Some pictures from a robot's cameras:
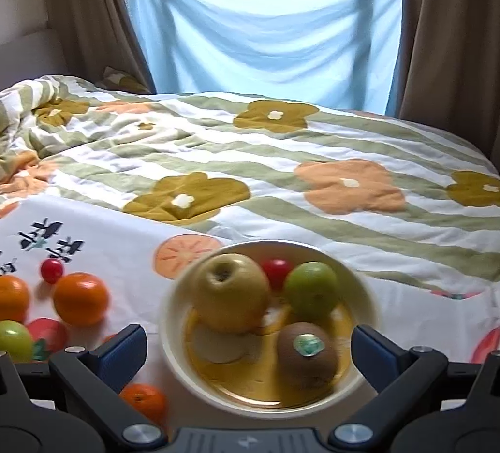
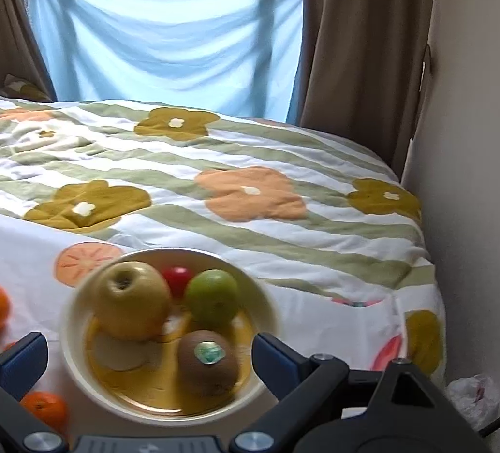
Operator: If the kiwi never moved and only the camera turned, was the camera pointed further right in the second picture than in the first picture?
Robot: Yes
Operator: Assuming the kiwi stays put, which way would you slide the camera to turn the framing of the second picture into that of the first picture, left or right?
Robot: Left
